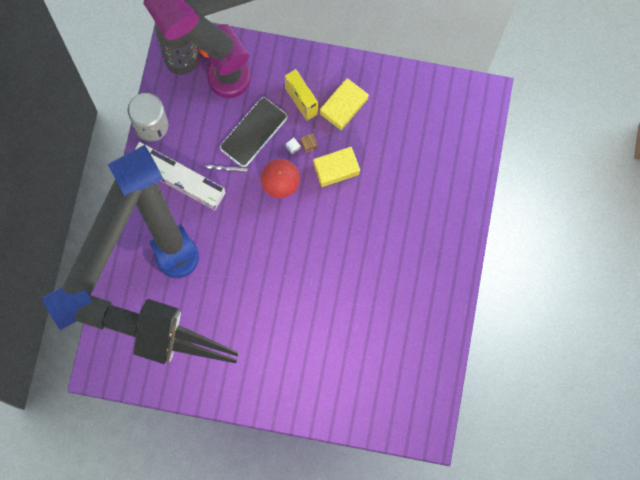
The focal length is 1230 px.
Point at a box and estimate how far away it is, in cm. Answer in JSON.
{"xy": [301, 94], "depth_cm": 259.1}
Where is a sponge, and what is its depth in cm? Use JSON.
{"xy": [336, 167], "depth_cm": 259.7}
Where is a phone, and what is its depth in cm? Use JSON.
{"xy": [253, 132], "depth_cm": 264.6}
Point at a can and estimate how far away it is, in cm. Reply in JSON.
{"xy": [148, 117], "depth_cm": 254.3}
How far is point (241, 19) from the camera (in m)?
3.526
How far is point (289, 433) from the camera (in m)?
2.507
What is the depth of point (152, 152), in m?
2.598
